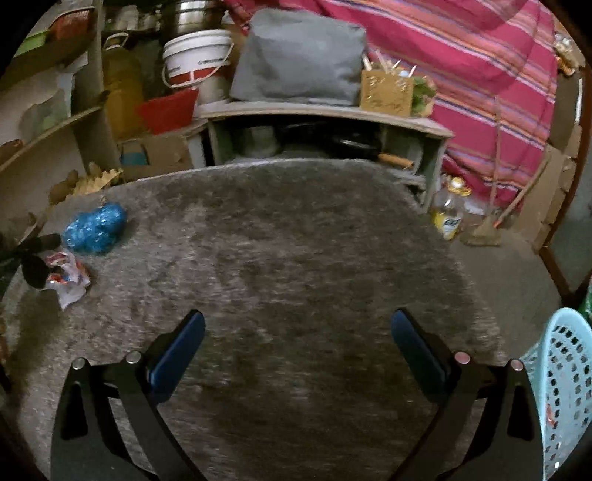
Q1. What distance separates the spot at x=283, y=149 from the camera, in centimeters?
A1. approximately 80.5 centimeters

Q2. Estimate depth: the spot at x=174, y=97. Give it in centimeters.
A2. approximately 52.3 centimeters

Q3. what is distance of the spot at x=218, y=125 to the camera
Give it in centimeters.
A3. approximately 64.2 centimeters

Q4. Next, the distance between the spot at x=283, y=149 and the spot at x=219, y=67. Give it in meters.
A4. approximately 0.435 meters

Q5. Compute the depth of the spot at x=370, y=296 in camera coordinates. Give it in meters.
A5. approximately 0.169 meters

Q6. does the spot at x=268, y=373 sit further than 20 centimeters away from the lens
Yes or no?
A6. no

